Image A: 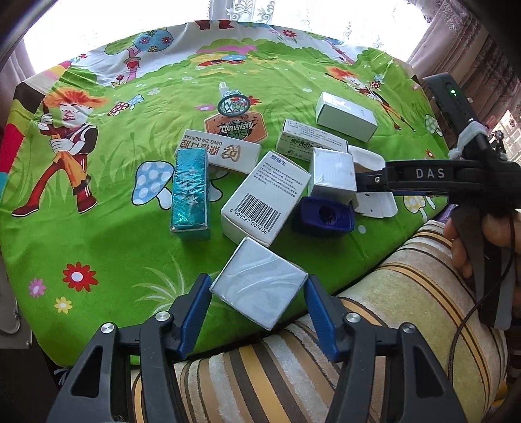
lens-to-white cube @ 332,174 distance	17 centimeters
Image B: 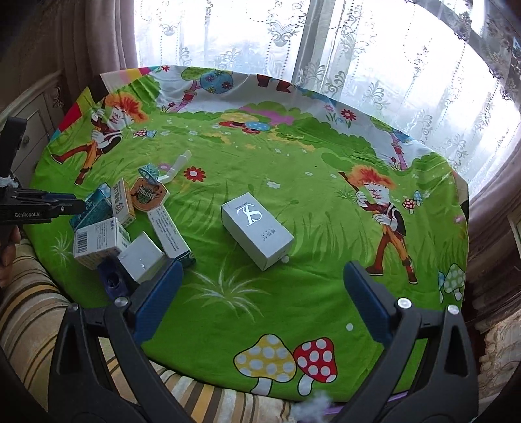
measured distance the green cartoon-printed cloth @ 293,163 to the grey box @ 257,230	19 centimeters
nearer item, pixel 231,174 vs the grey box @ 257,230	The grey box @ 257,230
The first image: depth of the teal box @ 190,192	14 centimeters
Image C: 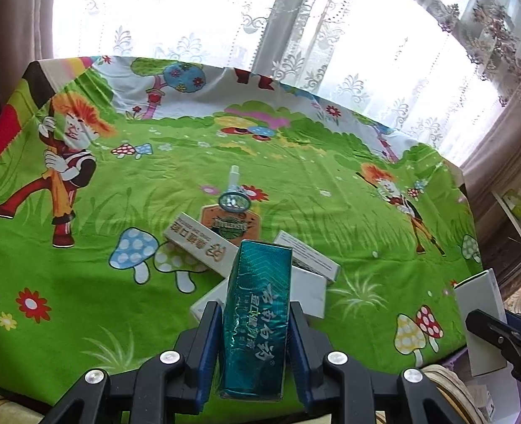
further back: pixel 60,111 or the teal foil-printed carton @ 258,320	Pixel 60,111
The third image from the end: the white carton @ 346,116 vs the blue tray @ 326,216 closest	The blue tray
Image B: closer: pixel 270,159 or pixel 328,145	Pixel 270,159
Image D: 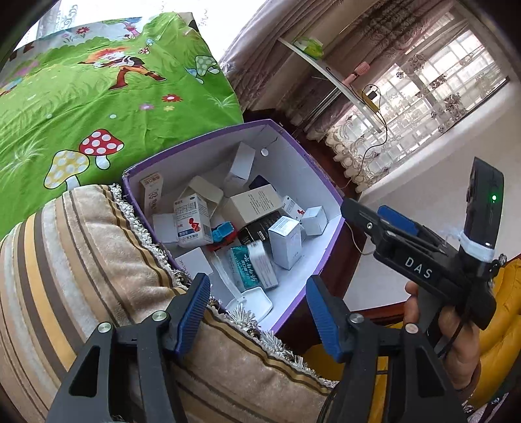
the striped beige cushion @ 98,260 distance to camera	9 centimeters
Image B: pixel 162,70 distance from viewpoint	46 centimeters
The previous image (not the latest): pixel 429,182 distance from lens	54 centimeters
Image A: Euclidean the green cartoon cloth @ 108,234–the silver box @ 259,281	15 centimeters
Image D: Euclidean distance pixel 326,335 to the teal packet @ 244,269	23 centimeters
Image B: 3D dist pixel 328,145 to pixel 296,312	37 centimeters
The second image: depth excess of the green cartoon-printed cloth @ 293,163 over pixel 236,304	17 centimeters
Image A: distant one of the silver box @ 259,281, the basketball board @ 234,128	The basketball board
